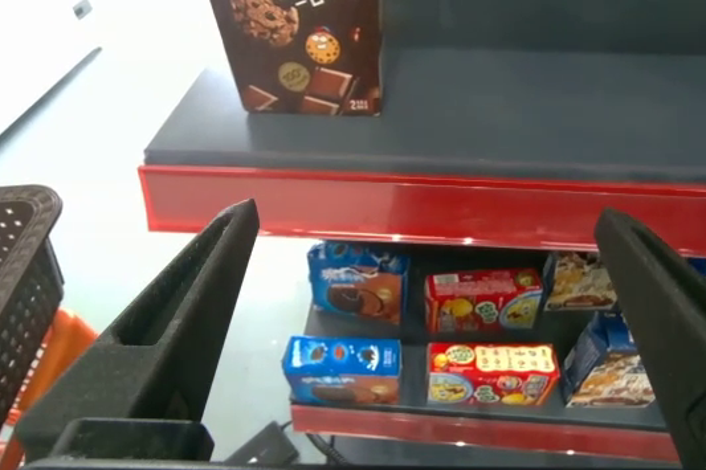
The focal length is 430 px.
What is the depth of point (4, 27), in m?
1.689
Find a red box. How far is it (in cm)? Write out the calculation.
Location: (481, 372)
Edges: (428, 372), (557, 375)
Apparent size = √((557 − 428)² + (375 − 372)²) = 129 px
Actual size ≈ 14.6 cm
Distance = focal length × actual size / apparent size = 430 × 14.6 / 129 = 48.7 cm
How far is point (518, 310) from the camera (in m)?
0.579
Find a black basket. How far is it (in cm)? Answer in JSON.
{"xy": [13, 212], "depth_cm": 31.1}
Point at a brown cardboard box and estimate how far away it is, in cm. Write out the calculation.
Location: (302, 44)
Edges: (228, 57), (379, 57)
Apparent size = 379 − 228 = 151 px
Actual size ≈ 8.8 cm
Distance = focal length × actual size / apparent size = 430 × 8.8 / 151 = 25.1 cm
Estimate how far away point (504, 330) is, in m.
0.602
